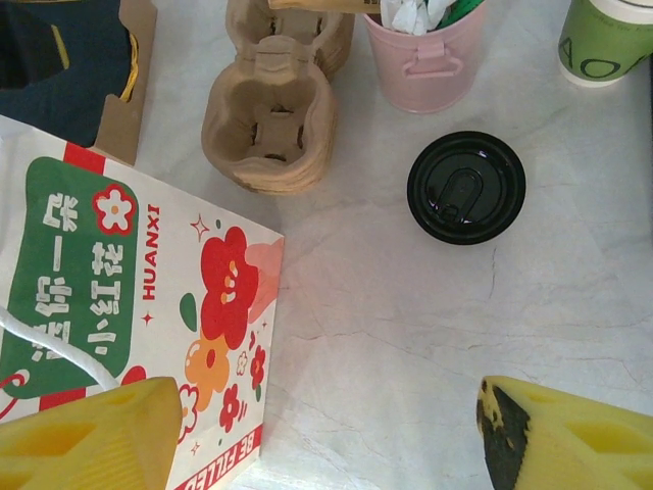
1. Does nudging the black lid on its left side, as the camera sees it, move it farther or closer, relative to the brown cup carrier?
farther
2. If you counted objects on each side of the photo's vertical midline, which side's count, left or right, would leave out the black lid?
left
